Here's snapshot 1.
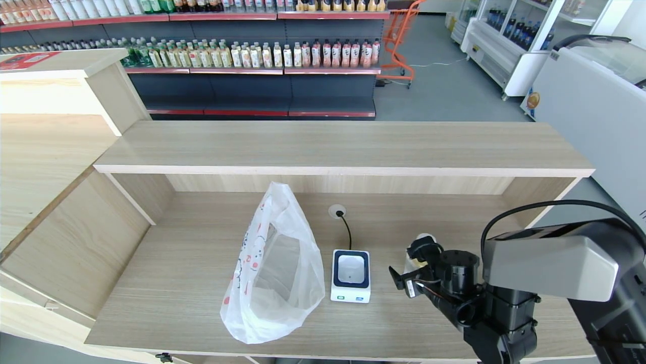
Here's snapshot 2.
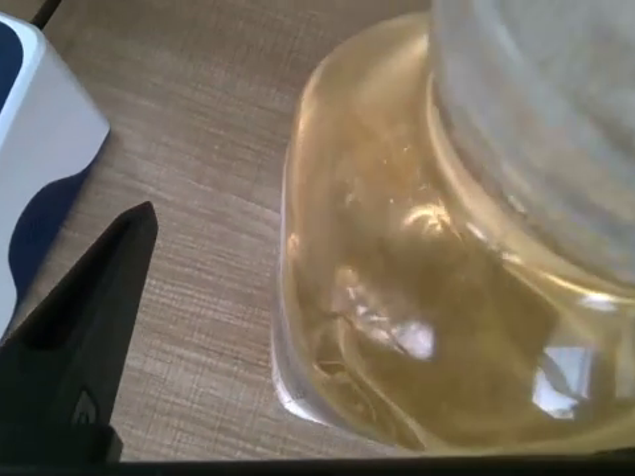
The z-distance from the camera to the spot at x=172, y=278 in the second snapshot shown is 0.18 m.
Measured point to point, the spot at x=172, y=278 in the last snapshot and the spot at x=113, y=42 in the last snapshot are 0.12 m apart.
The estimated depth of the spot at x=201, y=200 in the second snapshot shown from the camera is 0.19 m.
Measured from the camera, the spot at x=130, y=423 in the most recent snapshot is 0.16 m away.
